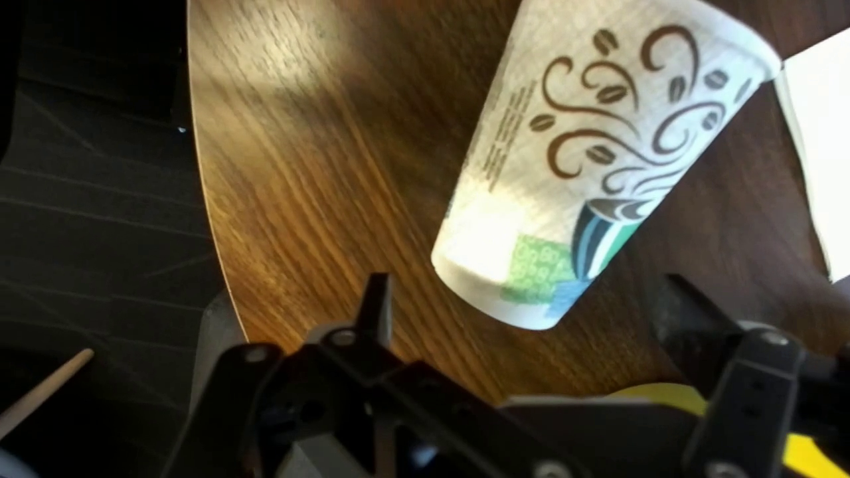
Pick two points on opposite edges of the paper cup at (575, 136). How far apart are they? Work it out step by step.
Physical span ~ 6.8 cm
Endpoints: (498, 68), (655, 206)
Span in the image = sqrt((655 - 498)**2 + (206 - 68)**2) = 209 px
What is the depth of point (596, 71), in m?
0.14
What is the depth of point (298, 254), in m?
0.23
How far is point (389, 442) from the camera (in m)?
0.10
